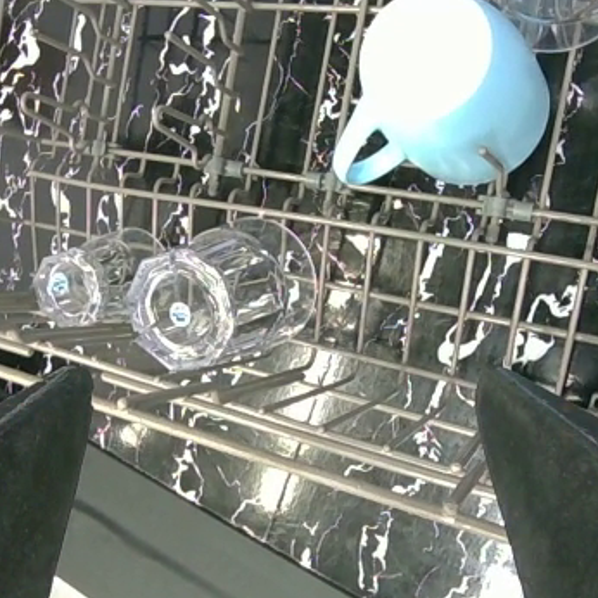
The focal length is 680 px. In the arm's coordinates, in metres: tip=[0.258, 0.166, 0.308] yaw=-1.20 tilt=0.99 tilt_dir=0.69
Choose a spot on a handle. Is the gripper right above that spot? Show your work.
Handle: at (362, 125)
Spot straight below the gripper: (496, 341)
Gap right in the image ≈ -0.040 m
Gap up in the image ≈ 0.106 m
Image right, in the arm's axes = (cos(yaw), sin(yaw)) = (cos(-1.20), sin(-1.20)) = (0.362, -0.932)
Image up, in the arm's axes = (-sin(yaw), cos(yaw)) = (0.932, 0.362)
Move = gap right * image right + gap up * image up = -0.040 * (0.362, -0.932) + 0.106 * (0.932, 0.362) = (0.084, 0.076) m
New position = tip + move = (0.258, 0.166) + (0.084, 0.076) = (0.342, 0.242) m
Length of the move = sqrt(0.084^2 + 0.076^2) = 0.113 m
Lined up (within 0.02 m)? 0.113 >= 0.02, so no
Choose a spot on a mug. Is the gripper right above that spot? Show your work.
Mug: at (453, 85)
Spot straight below the gripper: (496, 341)
Gap right in the image ≈ 0.008 m, after correcting for the viewing angle (in raw pixels, the point is left of the landing spot)
Gap up in the image ≈ 0.111 m
Image right, in the arm's axes = (cos(yaw), sin(yaw)) = (cos(-1.20), sin(-1.20)) = (0.362, -0.932)
Image up, in the arm's axes = (-sin(yaw), cos(yaw)) = (0.932, 0.362)
Move = gap right * image right + gap up * image up = 0.008 * (0.362, -0.932) + 0.111 * (0.932, 0.362) = (0.106, 0.033) m
New position = tip + move = (0.258, 0.166) + (0.106, 0.033) = (0.364, 0.199) m
Length of the move = sqrt(0.106^2 + 0.033^2) = 0.111 m
Lined up (within 0.02 m)? 0.111 >= 0.02, so no
